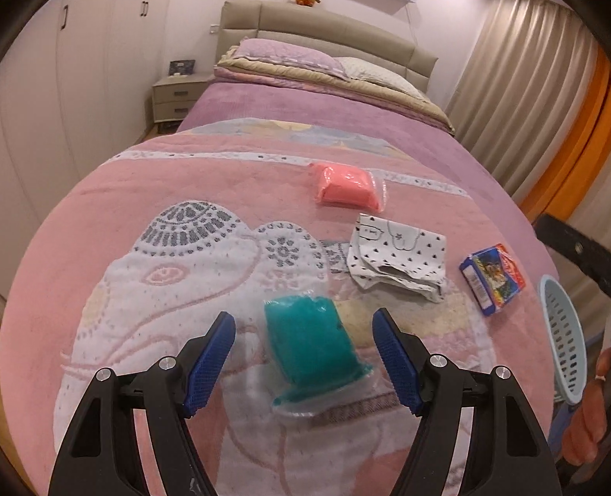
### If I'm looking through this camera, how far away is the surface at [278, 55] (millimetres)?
1085 mm

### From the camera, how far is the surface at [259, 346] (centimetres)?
12.3 cm

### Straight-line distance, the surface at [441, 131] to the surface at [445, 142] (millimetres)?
316 mm

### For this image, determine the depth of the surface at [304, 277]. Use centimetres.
15.5 cm

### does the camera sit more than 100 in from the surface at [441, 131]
no

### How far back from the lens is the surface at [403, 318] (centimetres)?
15.2 cm

